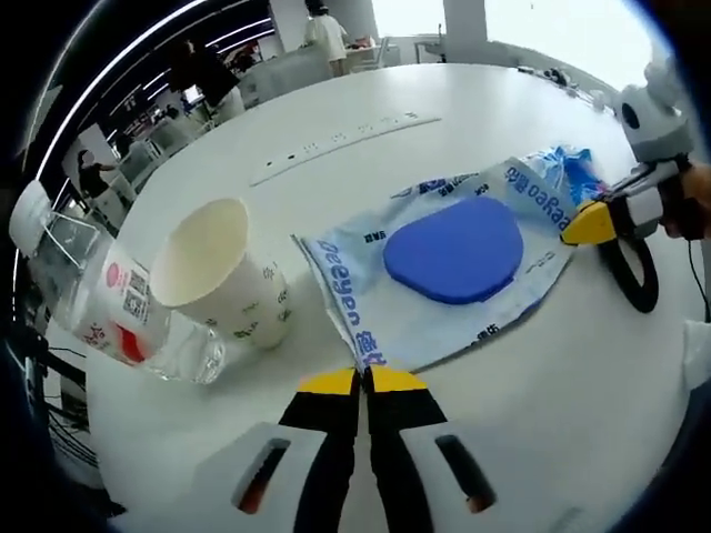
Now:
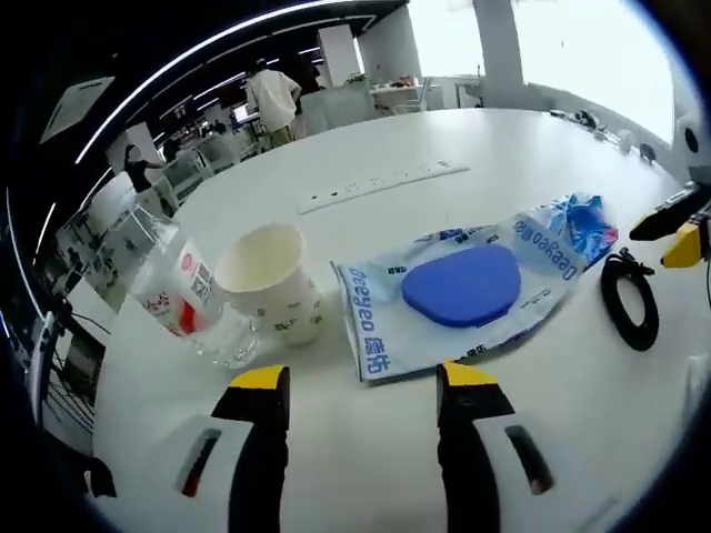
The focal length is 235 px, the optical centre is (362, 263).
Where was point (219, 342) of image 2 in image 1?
[176, 361]
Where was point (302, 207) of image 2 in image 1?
[255, 176]
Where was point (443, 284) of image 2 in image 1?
[435, 251]
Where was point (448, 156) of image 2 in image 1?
[415, 107]
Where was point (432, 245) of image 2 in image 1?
[413, 201]
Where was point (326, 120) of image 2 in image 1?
[279, 87]
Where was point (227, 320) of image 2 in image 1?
[177, 334]
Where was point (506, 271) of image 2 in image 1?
[505, 230]
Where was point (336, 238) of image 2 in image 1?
[296, 206]
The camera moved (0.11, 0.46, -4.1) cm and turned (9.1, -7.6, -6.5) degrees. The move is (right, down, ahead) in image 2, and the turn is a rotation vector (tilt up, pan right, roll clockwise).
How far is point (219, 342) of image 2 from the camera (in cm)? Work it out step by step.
Match in image 1: (176, 361)
Lens distortion: too large to triangulate
Estimated depth ~ 14.4 cm
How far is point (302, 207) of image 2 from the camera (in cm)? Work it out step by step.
Match in image 1: (255, 176)
Lens distortion: too large to triangulate
Estimated depth ~ 35.2 cm
